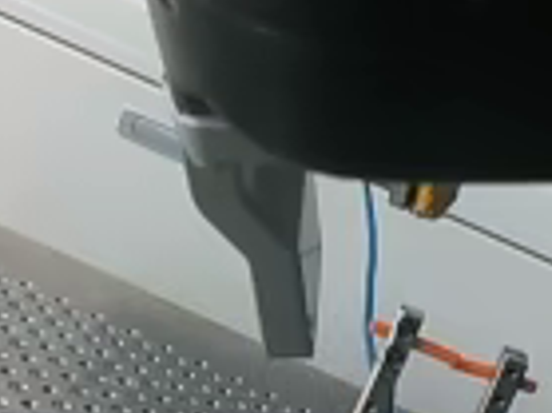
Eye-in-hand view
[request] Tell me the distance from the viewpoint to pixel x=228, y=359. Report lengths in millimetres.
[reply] 657
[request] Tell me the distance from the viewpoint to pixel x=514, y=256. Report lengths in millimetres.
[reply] 1101
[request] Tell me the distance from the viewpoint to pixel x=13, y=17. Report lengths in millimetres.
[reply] 1180
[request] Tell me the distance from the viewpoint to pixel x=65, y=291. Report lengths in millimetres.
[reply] 663
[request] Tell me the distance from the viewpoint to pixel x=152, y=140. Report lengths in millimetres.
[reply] 1146
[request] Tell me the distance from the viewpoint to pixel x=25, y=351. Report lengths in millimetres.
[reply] 578
